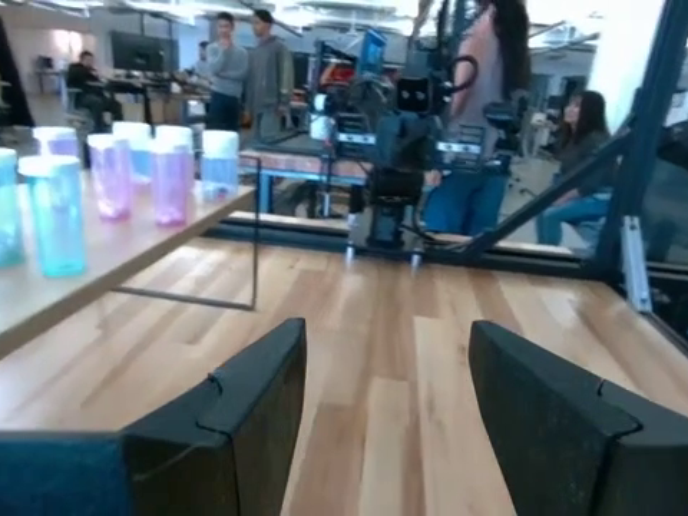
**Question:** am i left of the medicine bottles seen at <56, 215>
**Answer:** no

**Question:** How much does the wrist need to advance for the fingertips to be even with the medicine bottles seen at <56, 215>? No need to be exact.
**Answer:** 5 inches

